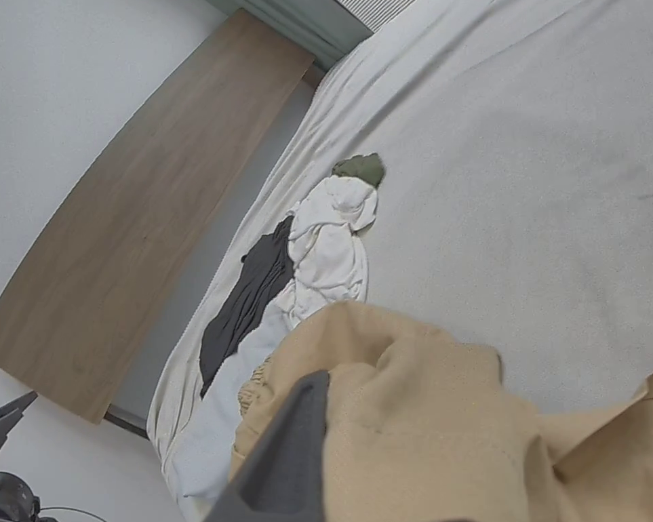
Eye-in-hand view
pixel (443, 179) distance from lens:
39.9 centimetres
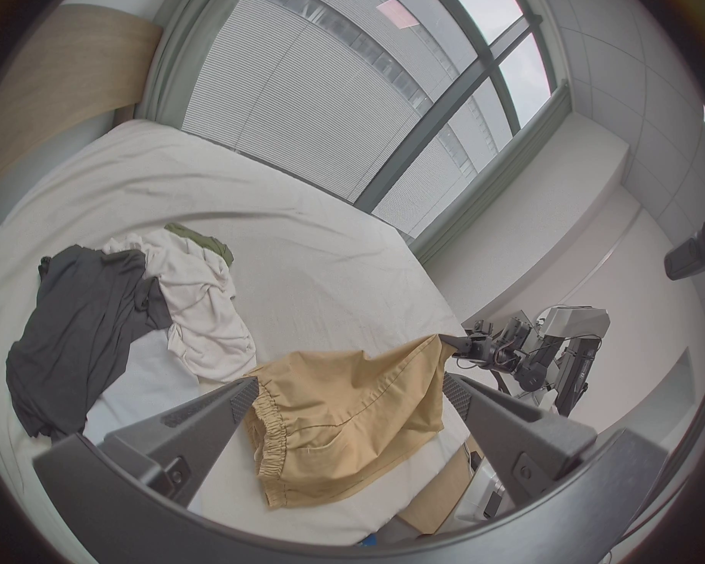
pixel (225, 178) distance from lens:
60.3 centimetres
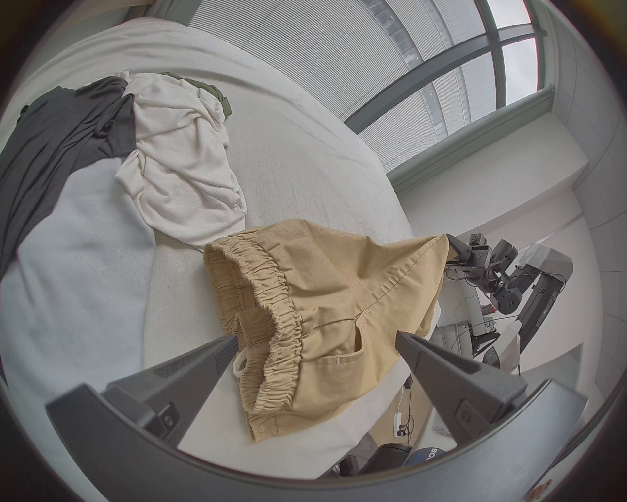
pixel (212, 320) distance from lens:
14.1 centimetres
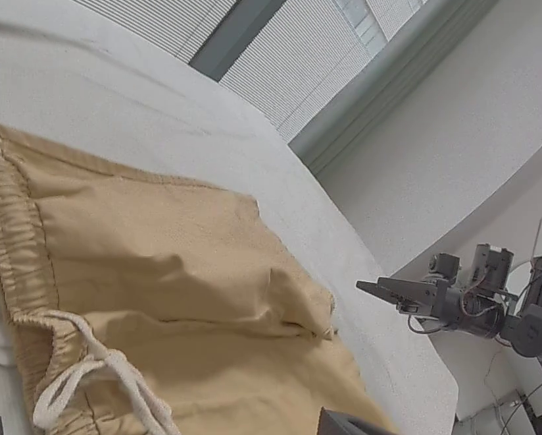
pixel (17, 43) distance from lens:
36.4 centimetres
